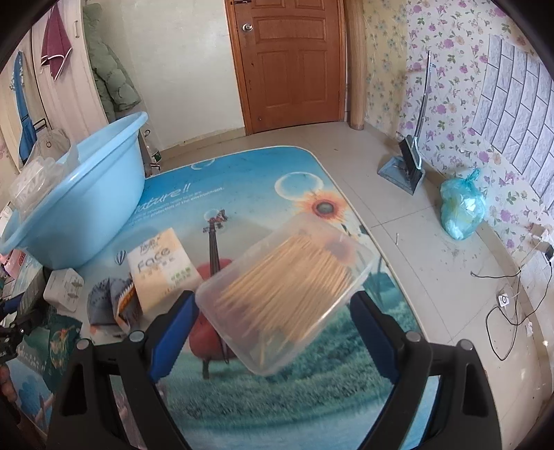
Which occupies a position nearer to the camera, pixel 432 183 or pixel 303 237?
pixel 303 237

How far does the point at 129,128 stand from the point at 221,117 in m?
1.460

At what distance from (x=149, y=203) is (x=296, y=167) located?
17.3cm

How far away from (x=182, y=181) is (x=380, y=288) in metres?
0.232

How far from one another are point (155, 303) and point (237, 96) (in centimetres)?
155.9

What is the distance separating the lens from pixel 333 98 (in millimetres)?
1430

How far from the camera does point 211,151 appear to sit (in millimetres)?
1388

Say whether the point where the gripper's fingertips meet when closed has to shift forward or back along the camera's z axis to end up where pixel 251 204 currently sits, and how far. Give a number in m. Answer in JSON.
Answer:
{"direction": "forward", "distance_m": 0.063}

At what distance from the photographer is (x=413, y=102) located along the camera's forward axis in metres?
0.902

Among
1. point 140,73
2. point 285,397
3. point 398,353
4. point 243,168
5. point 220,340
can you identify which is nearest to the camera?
point 398,353

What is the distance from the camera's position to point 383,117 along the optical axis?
1.225m

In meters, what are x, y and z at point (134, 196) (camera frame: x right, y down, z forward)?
(-0.148, -0.040, 0.188)

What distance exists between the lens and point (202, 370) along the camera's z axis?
99 mm

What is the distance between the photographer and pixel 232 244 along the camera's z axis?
0.530 feet

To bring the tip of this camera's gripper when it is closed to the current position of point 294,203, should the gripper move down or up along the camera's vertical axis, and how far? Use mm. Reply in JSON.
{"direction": "up", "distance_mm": 63}

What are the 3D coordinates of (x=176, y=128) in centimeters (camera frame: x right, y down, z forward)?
(-72.1, -77.4, 130.0)

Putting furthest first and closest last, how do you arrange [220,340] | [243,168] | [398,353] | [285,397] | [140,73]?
[140,73]
[243,168]
[220,340]
[285,397]
[398,353]

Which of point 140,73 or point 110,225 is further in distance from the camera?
point 140,73

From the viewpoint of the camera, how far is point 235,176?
0.227 metres

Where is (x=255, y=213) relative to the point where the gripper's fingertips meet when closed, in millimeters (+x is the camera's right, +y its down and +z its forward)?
(-18, -54, 53)

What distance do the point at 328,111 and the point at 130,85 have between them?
1476 millimetres

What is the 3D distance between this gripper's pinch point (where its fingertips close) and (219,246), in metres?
0.061

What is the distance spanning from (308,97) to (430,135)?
94.8 centimetres

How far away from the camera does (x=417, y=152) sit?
2.903 feet

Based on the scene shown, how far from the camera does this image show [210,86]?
3.775 ft

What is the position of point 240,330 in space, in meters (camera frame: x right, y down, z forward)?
(-0.017, 0.049, 0.098)

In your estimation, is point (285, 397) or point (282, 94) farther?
point (282, 94)
